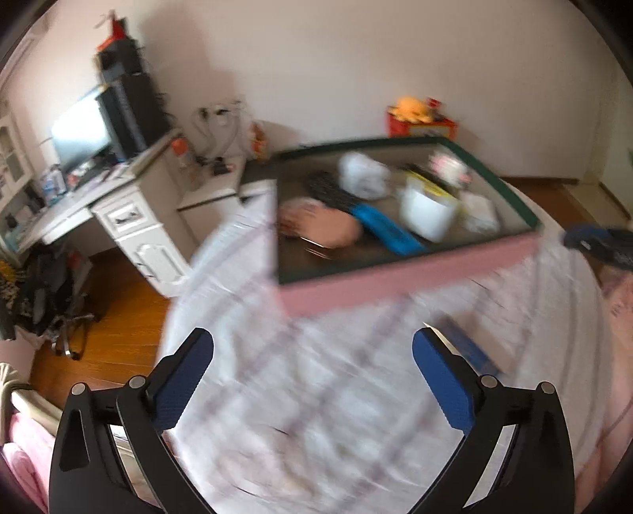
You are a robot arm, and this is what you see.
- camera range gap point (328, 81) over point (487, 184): 713 mm.
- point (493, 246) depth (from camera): 175 mm.
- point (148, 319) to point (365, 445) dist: 1358 mm.
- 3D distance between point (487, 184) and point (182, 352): 358 mm.
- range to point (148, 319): 1100 mm.
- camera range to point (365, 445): 129 mm.
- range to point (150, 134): 787 mm.
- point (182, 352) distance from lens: 82 mm.
